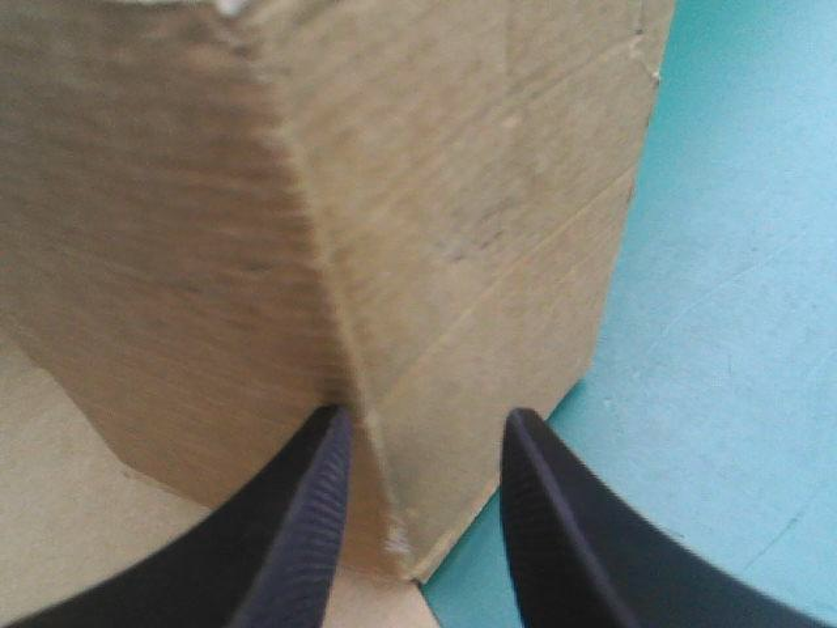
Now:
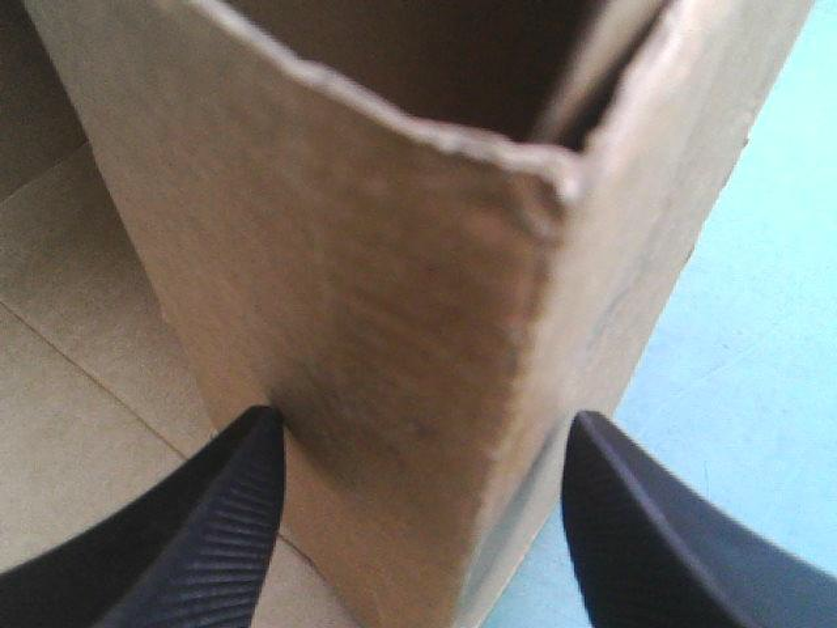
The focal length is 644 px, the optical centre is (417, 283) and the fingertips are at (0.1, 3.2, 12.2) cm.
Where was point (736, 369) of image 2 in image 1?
[765, 270]
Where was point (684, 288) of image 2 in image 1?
[711, 196]
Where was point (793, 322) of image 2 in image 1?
[825, 222]
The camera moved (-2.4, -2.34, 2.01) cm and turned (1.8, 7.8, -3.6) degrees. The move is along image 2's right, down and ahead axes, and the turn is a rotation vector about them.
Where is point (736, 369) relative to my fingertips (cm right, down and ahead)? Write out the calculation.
Match in image 1: (765, 270)
Lens distortion: small
Without the rotation = (765, 270) rotated by (-1.8, -7.8, 3.6) degrees = (659, 308)
Shift in x = 659 - 736 = -77 px
Pixels from centre = 659 - 417 = 242 px
Depth = (focal length * move right - pixels from centre * move ahead) / shift = (644 * (-2.4) - 242 * 2.01) / (-77) = (-1545.6 - 486.42) / (-77) = -2032.02 / (-77) = 26.4 cm
Right of the camera = (x - centre x) * depth / focal length = (736 - 417) * 26.4 / 644 = 13.1 cm
Down from the camera = (y - centre y) * depth / focal length = (369 - 283) * 26.4 / 644 = 3.5 cm
Offset = (right, down, depth) - fingertips = (13.1, 3.5, 26.4) - (0.1, 3.2, 12.2) = (13.0, 0.3, 14.2) cm
Between the fingers? no
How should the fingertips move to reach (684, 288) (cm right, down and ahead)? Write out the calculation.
Match in image 1: (711, 196)
Lens distortion: small
Without the rotation = (711, 196) rotated by (-1.8, -7.8, 3.6) degrees = (614, 235)
Shift in x = 614 - 684 = -70 px
Pixels from centre = 614 - 417 = 197 px
Depth = (focal length * move right - pixels from centre * move ahead) / shift = (644 * (-2.4) - 197 * 2.01) / (-70) = (-1545.6 - 395.97) / (-70) = -1941.57 / (-70) = 27.7 cm
Right of the camera = (x - centre x) * depth / focal length = (684 - 417) * 27.7 / 644 = 11.5 cm
Down from the camera = (y - centre y) * depth / focal length = (288 - 283) * 27.7 / 644 = 0.2 cm
Offset = (right, down, depth) - fingertips = (11.5, 0.2, 27.7) - (0.1, 3.2, 12.2) = (11.4, -3.0, 15.5) cm
Between the fingers? no
